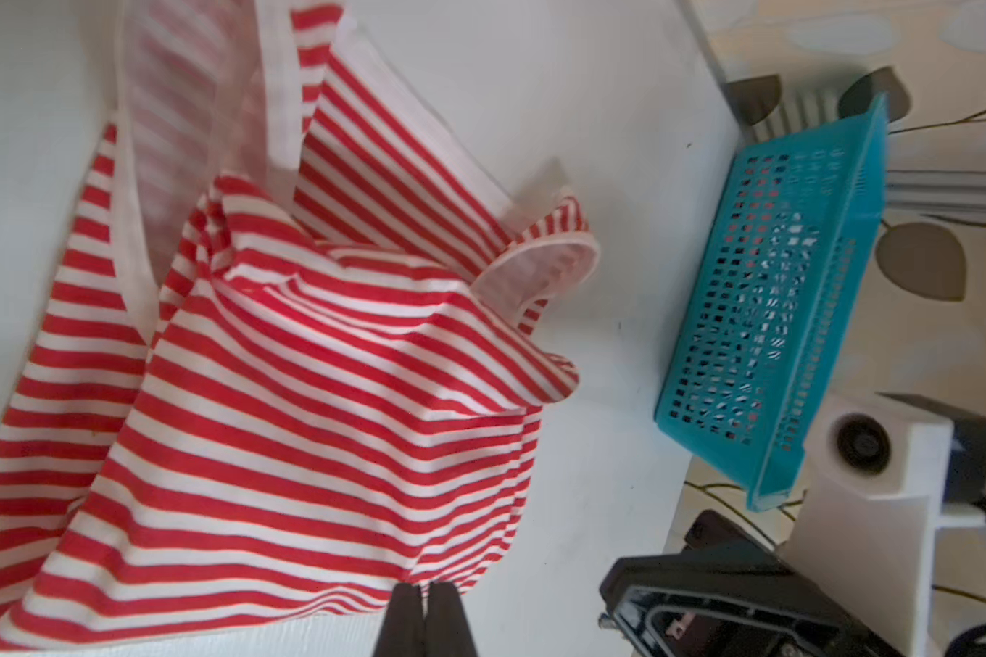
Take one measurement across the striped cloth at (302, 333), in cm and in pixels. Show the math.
Real size ≈ 19.0 cm
Edge pixels: (60, 261), (541, 405)
Size in pixels = √((541 − 60)² + (405 − 261)²) = 502 px
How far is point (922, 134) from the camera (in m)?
0.475
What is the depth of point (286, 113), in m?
0.155
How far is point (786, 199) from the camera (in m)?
0.435
